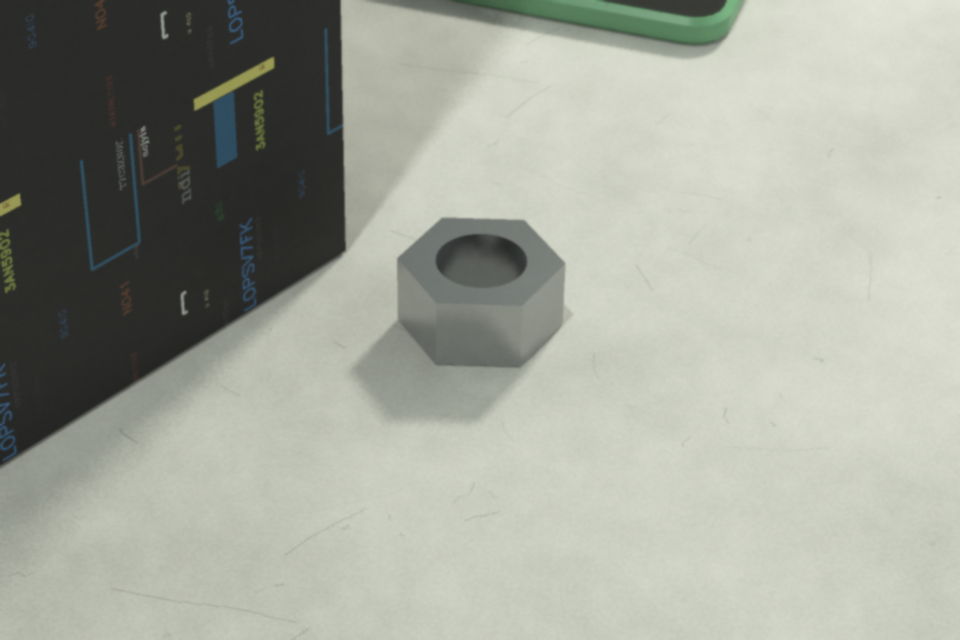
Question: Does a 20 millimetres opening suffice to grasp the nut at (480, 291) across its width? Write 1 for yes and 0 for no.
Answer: 0

